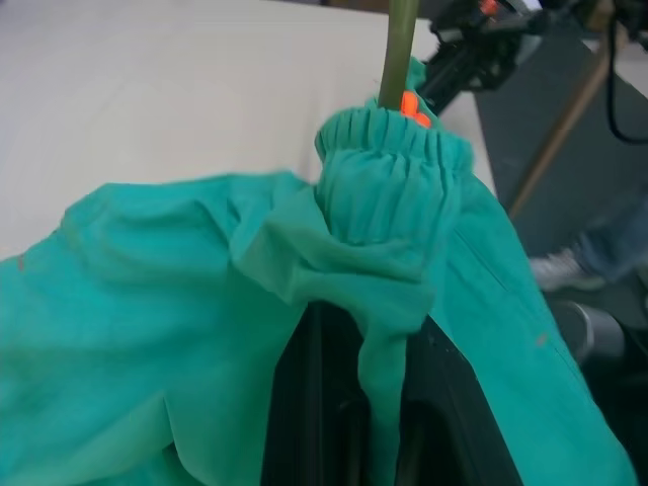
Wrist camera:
> depth from camera for the surface at (408, 122)
Use inches. No need to be exact.
3 inches.
> In this picture, how far from the camera is the surface at (293, 277) (inches)? No need to be exact.
3 inches.
> the depth at the waistband (inches)? No need to be exact.
3 inches.
